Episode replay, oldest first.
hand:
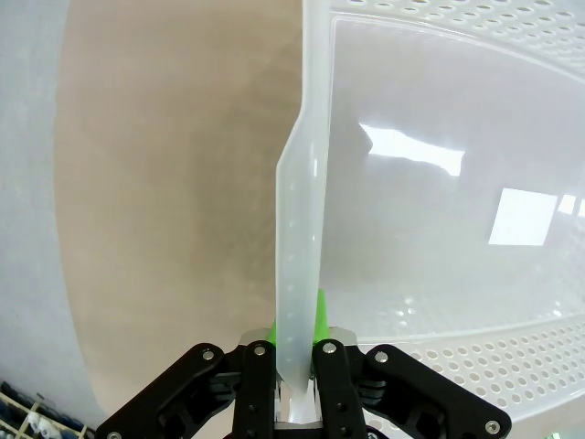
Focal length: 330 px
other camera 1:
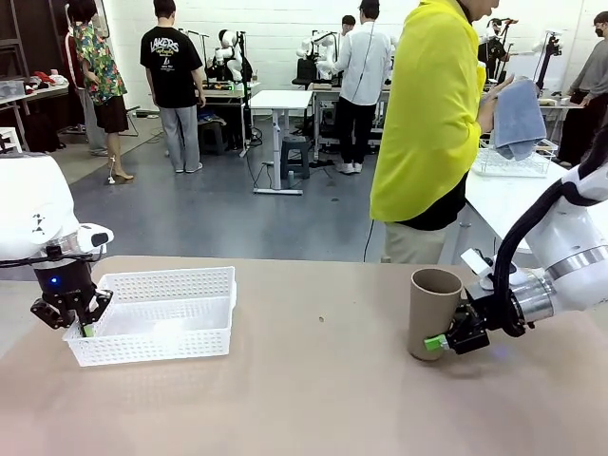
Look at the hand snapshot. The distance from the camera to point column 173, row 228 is 7 inches.
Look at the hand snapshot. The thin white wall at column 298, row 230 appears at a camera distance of 4 inches.
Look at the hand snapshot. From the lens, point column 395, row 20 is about 5 inches away.
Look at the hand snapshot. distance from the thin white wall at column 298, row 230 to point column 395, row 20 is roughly 4 inches
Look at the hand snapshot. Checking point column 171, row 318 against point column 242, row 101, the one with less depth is point column 242, row 101.
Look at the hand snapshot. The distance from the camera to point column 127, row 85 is 6 inches.
